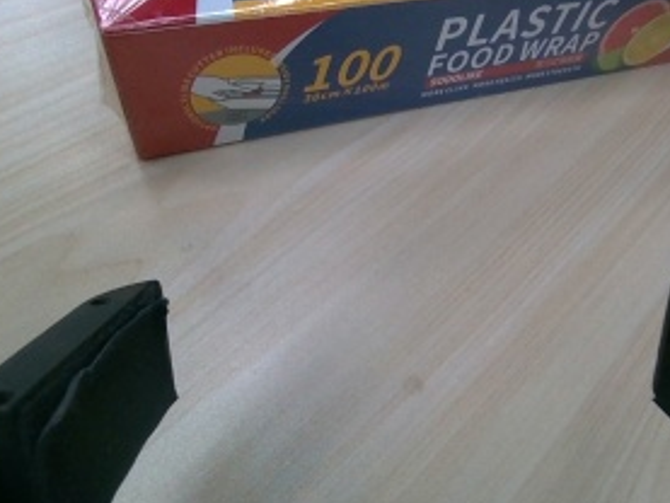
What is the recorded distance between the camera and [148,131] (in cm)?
17.8

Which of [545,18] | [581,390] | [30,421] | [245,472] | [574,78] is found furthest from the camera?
[574,78]

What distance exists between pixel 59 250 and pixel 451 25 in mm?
152

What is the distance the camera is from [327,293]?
17.2 cm

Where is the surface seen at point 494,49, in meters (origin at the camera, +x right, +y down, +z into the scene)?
(0.063, -0.080, 0.206)

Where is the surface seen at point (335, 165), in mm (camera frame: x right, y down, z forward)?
(0, -32, 199)

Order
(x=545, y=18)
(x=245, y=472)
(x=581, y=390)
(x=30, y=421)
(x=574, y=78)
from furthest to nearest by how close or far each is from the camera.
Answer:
(x=574, y=78) > (x=545, y=18) > (x=581, y=390) > (x=245, y=472) > (x=30, y=421)

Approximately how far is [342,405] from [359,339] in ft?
0.071

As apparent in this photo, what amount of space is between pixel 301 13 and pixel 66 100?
0.312 ft

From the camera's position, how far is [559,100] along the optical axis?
23.7 cm

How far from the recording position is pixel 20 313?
15.5cm

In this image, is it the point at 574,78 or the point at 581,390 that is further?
the point at 574,78

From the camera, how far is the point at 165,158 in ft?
0.621

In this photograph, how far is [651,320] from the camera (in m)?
0.184

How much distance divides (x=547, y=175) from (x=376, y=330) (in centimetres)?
10.3

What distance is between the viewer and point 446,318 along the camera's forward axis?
17.3 centimetres

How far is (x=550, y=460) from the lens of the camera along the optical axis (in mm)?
154

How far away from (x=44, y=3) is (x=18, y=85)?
0.046m

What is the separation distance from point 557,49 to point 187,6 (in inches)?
6.03

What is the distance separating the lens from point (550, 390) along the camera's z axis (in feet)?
0.543

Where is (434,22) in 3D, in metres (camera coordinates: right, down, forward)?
(0.035, -0.080, 0.184)

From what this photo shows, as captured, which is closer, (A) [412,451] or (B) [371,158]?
(A) [412,451]

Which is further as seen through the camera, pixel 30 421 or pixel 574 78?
pixel 574 78
